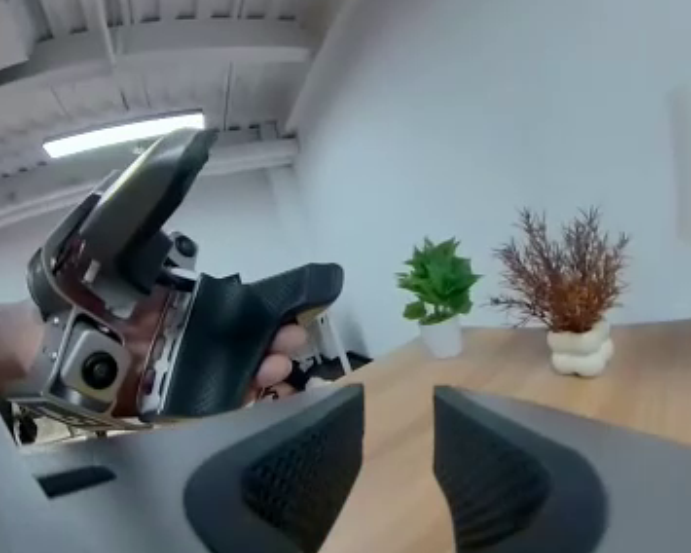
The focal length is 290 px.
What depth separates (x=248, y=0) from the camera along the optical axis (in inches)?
61.06

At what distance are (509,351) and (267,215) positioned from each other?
12.222ft

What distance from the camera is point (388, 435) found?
0.466 metres

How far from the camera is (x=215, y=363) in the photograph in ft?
0.559

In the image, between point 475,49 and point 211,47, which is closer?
point 475,49

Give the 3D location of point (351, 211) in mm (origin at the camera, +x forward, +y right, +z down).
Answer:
(2445, 43, -551)

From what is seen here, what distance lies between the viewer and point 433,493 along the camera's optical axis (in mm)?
305

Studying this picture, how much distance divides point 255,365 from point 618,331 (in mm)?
626

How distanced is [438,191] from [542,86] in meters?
0.748

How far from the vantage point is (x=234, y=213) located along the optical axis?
147.05 inches

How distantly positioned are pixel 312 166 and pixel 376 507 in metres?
3.015

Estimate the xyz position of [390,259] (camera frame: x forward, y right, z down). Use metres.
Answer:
(2.122, 0.325, -0.119)

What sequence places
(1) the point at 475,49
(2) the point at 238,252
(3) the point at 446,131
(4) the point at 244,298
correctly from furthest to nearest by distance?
(2) the point at 238,252, (3) the point at 446,131, (1) the point at 475,49, (4) the point at 244,298

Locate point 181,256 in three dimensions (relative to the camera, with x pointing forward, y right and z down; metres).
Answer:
(0.205, -0.119, -0.013)

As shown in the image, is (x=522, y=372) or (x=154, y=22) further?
(x=154, y=22)

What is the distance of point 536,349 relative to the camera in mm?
531

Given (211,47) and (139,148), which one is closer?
(211,47)

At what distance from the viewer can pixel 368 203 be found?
2148mm

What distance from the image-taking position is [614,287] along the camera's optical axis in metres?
0.335

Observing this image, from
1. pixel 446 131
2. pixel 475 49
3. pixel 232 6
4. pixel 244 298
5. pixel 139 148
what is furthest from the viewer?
pixel 139 148

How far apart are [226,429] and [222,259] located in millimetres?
3972

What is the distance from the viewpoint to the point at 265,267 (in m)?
3.922

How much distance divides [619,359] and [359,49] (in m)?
2.121
